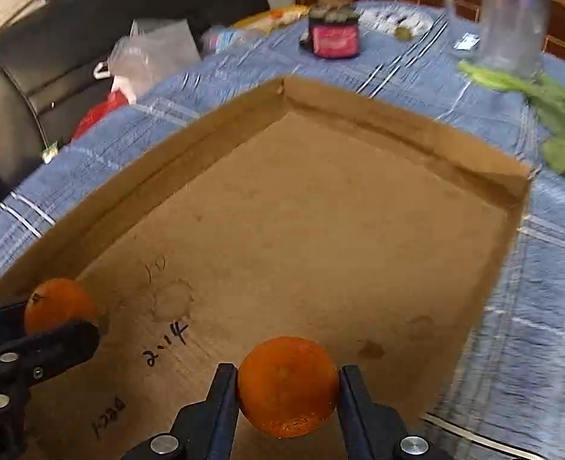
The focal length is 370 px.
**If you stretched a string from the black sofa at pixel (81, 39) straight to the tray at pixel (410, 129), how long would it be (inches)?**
40.0in

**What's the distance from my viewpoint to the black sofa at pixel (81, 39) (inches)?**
33.0in

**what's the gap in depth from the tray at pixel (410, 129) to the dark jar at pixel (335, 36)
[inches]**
5.1in

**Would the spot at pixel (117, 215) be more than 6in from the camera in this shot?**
yes

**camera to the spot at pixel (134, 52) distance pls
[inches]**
25.4in

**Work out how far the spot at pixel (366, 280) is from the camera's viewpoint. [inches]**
7.3in

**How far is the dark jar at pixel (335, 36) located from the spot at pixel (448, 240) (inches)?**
10.8in

